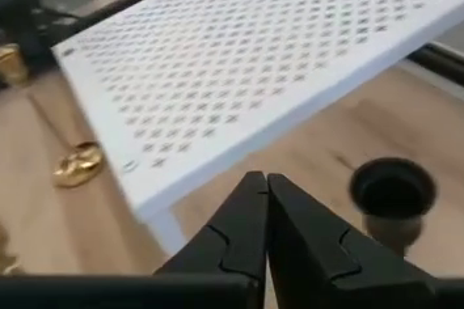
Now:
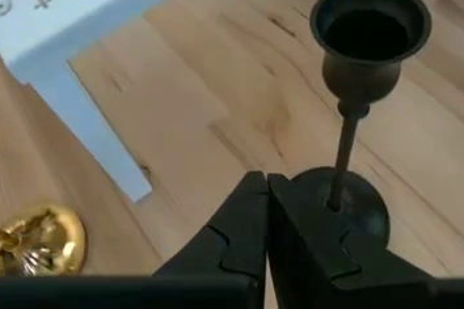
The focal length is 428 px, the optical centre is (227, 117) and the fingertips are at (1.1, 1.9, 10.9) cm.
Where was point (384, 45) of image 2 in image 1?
[405, 205]
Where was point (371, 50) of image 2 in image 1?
[399, 208]
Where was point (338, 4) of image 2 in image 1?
[372, 173]
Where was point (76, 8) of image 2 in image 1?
[181, 167]
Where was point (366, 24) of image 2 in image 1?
[393, 188]
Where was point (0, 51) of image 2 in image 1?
[127, 198]
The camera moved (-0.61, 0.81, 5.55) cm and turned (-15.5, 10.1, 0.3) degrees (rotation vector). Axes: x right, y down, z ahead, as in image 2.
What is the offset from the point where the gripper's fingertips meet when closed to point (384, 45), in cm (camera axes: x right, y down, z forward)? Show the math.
In image 1: (405, 205)
Lens distortion: small
With the camera's turn undone = (405, 205) rotated by (15.5, -10.1, -0.3) degrees = (319, 85)
Parallax in x = 319 − 384 = -65 px
Pixels from centre = 319 − 227 = 92 px
Depth = (focal length × move right − pixels from centre × move ahead) ÷ parallax = (428 × (-0.61) − 92 × 5.55) ÷ (-65) = (-261.08 − 510.6) ÷ (-65) = -771.68 ÷ (-65) = 11.9 cm
Right of the camera = (x − centre x) × depth ÷ focal length = (384 − 227) × 11.9 ÷ 428 = 4.4 cm
Down from the camera = (y − centre y) × depth ÷ focal length = (45 − 117) × 11.9 ÷ 428 = -2.0 cm
Offset = (right, down, depth) − fingertips = (4.4, -2.0, 11.9) − (1.1, 1.9, 10.9) = (3.3, -3.9, 1.0) cm
Between the fingers? no
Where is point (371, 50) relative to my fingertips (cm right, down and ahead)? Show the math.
In image 1: (399, 208)
Lens distortion: small
With the camera's turn undone = (399, 208) rotated by (15.5, -10.1, -0.3) degrees = (314, 88)
Parallax in x = 314 − 371 = -57 px
Pixels from centre = 314 − 227 = 87 px
Depth = (focal length × move right − pixels from centre × move ahead) ÷ parallax = (428 × (-0.61) − 87 × 5.55) ÷ (-57) = (-261.08 − 482.85) ÷ (-57) = -743.93 ÷ (-57) = 13.1 cm
Right of the camera = (x − centre x) × depth ÷ focal length = (371 − 227) × 13.1 ÷ 428 = 4.4 cm
Down from the camera = (y − centre y) × depth ÷ focal length = (50 − 117) × 13.1 ÷ 428 = -2.1 cm
Offset = (right, down, depth) − fingertips = (4.4, -2.1, 13.1) − (1.1, 1.9, 10.9) = (3.3, -4.0, 2.2) cm
Between the fingers? no
